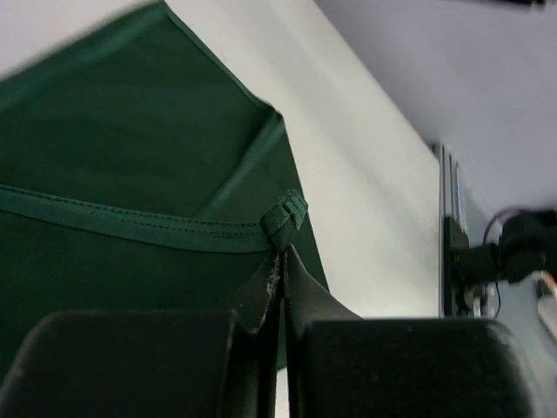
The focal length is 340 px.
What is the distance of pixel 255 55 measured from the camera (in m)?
0.387

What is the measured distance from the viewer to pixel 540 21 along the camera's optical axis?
52.6 cm

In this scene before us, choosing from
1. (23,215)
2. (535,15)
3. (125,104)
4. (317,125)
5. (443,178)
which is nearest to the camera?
(23,215)

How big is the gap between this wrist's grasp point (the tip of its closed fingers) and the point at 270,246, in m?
0.005

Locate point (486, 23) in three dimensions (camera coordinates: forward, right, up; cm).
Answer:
(54.7, 32.9, 30.4)

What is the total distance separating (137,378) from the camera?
0.102 ft

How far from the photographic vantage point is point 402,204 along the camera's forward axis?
1.683ft

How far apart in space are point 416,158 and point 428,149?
0.087 m

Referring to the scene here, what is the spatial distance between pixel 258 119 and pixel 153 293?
0.205m

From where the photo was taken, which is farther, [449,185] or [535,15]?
[449,185]

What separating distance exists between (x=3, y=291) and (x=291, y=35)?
0.430 meters

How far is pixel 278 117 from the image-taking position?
1.211 feet

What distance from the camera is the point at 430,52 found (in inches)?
23.70

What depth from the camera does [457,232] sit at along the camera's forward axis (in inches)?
23.50

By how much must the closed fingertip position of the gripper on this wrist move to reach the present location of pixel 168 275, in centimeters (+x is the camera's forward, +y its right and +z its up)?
(7.6, -7.5, -2.5)

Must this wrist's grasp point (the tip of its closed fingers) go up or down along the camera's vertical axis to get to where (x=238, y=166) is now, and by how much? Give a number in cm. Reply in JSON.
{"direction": "up", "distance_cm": 5.7}

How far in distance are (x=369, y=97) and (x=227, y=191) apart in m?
0.384

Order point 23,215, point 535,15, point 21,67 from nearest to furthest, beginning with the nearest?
point 23,215 < point 21,67 < point 535,15

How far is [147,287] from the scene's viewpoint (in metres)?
0.215

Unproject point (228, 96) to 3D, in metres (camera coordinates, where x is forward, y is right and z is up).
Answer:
(0.330, -0.053, 0.110)

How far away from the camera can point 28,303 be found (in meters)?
0.173

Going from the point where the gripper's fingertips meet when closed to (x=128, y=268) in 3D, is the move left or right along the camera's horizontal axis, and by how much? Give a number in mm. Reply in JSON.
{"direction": "left", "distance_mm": 94}

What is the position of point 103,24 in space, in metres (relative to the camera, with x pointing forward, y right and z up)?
(0.260, -0.139, 0.143)

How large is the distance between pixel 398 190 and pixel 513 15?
333mm

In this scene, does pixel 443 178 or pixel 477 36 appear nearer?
pixel 477 36

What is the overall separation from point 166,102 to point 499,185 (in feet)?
2.477

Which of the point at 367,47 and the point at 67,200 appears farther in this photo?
the point at 367,47
